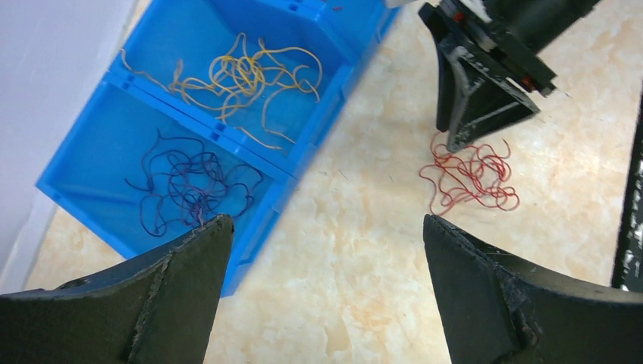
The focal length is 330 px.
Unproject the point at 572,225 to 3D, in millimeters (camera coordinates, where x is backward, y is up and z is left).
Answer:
(-332, -45, -251)

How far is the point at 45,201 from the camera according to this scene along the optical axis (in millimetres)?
503

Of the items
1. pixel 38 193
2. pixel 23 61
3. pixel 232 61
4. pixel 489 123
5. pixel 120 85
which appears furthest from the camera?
pixel 38 193

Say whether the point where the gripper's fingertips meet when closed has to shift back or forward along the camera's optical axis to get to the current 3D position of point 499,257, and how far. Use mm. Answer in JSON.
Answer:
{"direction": "back", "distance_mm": 54}

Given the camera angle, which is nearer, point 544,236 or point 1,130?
point 544,236

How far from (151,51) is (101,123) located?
0.104 metres

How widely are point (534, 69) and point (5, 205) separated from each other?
0.663 meters

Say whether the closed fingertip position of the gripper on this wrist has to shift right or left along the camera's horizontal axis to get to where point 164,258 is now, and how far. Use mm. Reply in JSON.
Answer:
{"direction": "left", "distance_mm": 47}

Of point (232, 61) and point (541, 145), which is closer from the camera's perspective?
point (541, 145)

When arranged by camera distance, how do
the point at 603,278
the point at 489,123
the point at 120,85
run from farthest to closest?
1. the point at 120,85
2. the point at 603,278
3. the point at 489,123

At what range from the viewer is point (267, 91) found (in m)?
0.439

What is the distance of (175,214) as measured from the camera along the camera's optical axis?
17.09 inches

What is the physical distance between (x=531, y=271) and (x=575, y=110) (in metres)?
0.360

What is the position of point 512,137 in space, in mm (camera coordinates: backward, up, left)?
(-362, 49, -206)

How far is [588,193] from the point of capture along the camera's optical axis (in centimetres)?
33.4

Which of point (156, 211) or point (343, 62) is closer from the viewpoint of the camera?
point (343, 62)

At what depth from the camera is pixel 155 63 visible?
15.81 inches

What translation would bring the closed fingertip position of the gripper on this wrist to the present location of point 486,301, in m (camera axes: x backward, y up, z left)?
(0.060, -0.014, -0.044)

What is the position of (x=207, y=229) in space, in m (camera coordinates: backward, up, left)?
(-0.123, -0.018, 0.045)

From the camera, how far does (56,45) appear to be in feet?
1.564

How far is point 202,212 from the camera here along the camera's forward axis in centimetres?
42.6

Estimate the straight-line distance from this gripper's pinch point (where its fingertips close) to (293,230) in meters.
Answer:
0.256

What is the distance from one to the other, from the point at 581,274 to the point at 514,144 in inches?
5.78

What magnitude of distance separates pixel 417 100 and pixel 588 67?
0.186 meters

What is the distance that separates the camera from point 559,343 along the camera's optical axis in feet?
0.201

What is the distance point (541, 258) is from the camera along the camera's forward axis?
1.092ft

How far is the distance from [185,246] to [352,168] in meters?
0.305
